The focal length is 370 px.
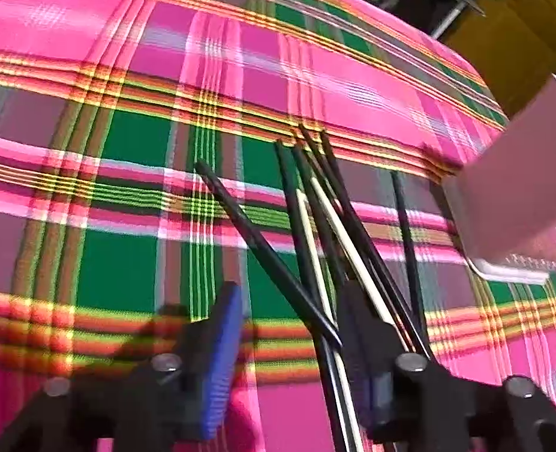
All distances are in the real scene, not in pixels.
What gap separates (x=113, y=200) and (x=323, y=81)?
8.17 inches

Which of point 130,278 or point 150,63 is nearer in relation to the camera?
point 130,278

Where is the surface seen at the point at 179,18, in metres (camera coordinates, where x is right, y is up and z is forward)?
(-0.080, 0.162, 0.252)

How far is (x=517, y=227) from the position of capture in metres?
0.227

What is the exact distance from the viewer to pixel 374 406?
7.4 centimetres

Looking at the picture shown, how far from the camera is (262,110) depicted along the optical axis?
0.240 meters

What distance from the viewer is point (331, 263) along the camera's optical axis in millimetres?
202

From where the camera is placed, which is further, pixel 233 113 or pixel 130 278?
pixel 233 113

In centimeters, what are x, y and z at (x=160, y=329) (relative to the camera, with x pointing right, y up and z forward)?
(-5.0, -4.4, 14.7)

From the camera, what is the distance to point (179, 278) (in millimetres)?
162

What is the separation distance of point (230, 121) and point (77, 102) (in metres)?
0.096

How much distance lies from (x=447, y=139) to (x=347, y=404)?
291 millimetres

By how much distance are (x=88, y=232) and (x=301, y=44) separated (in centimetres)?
25.1

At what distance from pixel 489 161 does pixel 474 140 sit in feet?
0.484

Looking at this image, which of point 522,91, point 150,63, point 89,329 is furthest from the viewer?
point 522,91

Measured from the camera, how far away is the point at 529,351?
9.63 inches

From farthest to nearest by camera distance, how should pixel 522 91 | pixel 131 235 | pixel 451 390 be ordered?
pixel 522 91
pixel 131 235
pixel 451 390

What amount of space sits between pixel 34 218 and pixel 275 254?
11.9 centimetres

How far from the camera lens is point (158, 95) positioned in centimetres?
20.6

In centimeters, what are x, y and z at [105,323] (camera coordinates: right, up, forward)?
(-7.1, -4.1, 13.7)

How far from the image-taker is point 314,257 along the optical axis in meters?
0.195

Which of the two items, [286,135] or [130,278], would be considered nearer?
[130,278]

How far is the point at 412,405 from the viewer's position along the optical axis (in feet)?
0.235
